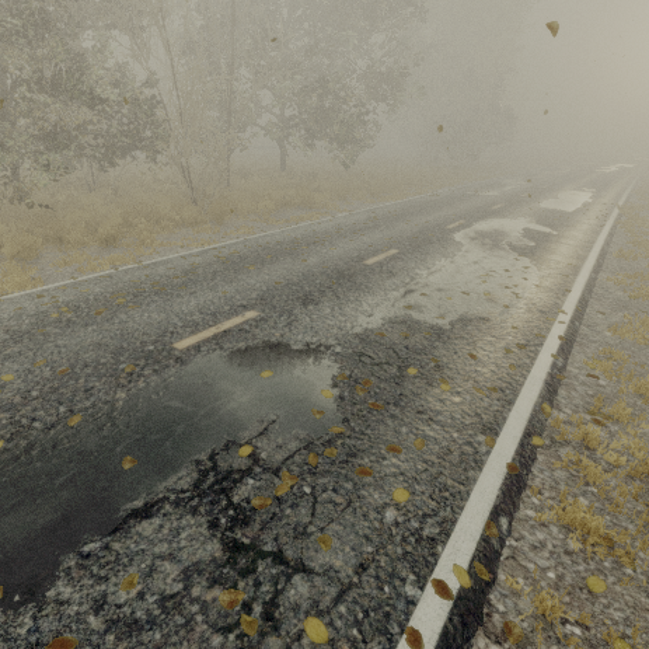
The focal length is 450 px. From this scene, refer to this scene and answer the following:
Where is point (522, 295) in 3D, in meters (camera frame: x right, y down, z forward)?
(3.47, -0.54, 8.26)

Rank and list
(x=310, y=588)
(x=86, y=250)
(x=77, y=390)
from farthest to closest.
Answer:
(x=86, y=250) → (x=77, y=390) → (x=310, y=588)

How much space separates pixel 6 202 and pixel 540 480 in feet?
53.0

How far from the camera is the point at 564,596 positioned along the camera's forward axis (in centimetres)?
316

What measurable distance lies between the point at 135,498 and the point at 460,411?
10.4 feet

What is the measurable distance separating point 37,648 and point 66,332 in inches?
159

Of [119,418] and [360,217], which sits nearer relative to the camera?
[119,418]

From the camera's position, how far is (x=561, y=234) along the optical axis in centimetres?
1348

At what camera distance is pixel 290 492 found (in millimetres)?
3468

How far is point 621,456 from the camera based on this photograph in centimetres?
460

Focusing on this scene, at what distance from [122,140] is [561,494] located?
16.4m

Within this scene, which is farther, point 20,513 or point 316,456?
point 316,456

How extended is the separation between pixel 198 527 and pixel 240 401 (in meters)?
1.51

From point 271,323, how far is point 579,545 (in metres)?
4.12

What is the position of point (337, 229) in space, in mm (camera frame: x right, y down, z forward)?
(305, -2684, 12533)

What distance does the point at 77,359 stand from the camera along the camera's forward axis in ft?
16.2

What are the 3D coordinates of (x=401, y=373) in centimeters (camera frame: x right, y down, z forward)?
(87, 56, 529)

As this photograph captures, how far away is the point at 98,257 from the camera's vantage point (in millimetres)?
9467

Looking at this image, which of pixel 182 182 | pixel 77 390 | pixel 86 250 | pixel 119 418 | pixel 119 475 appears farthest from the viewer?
pixel 182 182

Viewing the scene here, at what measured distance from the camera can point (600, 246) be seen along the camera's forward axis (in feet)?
41.5

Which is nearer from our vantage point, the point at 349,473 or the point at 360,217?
the point at 349,473
